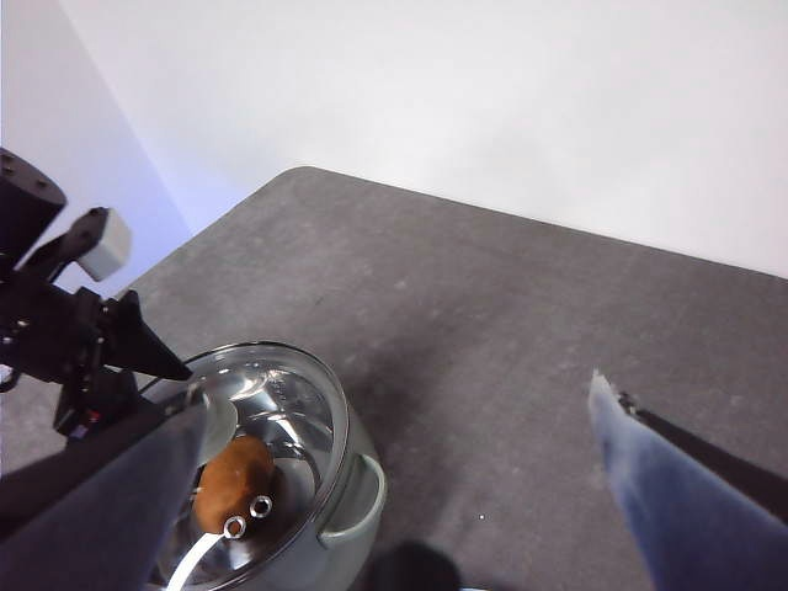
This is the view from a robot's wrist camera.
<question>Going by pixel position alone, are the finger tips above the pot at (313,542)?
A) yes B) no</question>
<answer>A) yes</answer>
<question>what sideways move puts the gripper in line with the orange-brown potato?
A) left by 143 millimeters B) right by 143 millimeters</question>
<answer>A) left by 143 millimeters</answer>
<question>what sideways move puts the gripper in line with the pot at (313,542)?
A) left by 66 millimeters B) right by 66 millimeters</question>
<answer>A) left by 66 millimeters</answer>
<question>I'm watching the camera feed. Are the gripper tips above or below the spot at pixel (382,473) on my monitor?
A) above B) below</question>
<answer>A) above</answer>
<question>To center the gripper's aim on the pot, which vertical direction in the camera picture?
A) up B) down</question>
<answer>B) down</answer>
